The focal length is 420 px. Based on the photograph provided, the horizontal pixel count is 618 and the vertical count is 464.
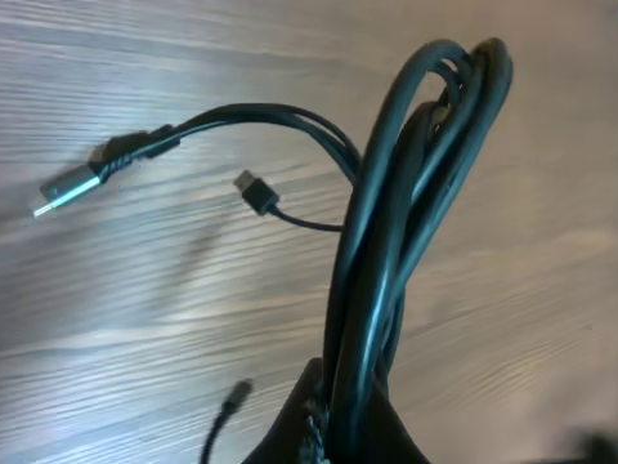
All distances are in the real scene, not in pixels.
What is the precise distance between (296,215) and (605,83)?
648mm

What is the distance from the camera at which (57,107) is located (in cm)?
30.4

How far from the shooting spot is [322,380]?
8.0 cm

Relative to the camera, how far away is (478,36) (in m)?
0.512

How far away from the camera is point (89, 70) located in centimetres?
31.2

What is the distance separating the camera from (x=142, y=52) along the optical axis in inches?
12.92

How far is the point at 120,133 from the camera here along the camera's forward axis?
0.323m

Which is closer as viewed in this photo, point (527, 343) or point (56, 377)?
point (56, 377)

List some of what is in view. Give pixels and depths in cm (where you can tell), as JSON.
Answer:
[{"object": "thick strands", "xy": [416, 193]}, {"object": "small black plug", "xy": [256, 192], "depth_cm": 37.1}, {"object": "silvery USB plug", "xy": [68, 193], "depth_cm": 30.9}]

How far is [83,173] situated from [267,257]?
0.516 feet

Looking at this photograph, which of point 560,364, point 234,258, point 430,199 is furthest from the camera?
point 560,364

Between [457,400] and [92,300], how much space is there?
1.440ft

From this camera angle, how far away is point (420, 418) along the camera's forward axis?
0.492 m

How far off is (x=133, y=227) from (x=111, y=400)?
13.2 cm

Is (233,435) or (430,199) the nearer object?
(430,199)

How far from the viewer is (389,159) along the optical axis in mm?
79

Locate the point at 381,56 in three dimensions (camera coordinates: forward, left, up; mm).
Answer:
(439, -78, 187)

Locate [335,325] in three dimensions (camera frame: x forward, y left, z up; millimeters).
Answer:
(80, -5, -18)
